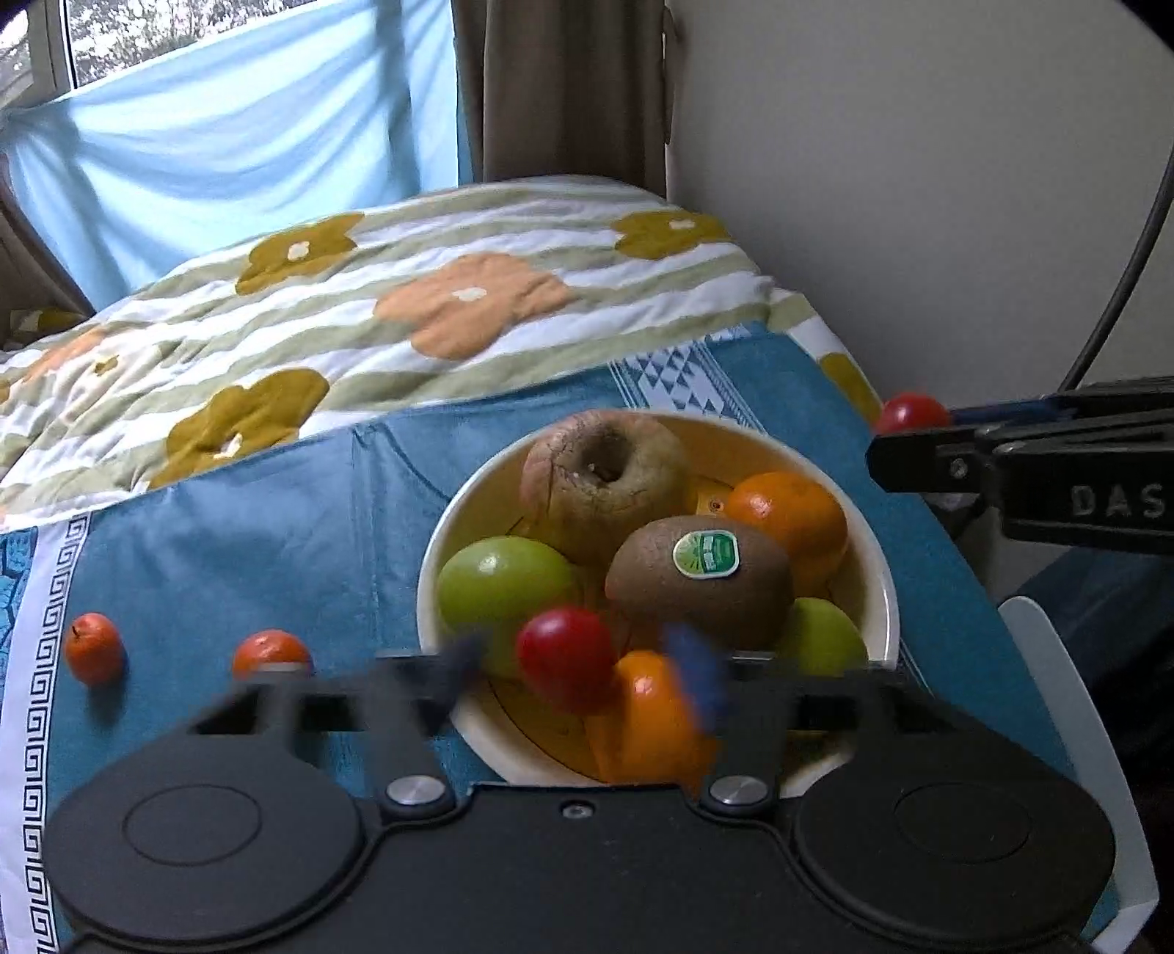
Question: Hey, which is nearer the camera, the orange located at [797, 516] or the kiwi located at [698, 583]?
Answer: the kiwi

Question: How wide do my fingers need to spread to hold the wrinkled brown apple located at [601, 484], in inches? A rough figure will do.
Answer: ~3 inches

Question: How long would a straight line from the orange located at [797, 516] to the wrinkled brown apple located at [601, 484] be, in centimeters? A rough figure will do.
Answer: ~8 centimeters

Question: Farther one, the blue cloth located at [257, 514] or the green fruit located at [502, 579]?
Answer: the blue cloth

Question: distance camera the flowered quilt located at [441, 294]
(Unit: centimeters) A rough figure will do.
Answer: ~78 centimeters

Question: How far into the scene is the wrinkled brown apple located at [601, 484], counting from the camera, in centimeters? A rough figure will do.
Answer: ~21 centimeters

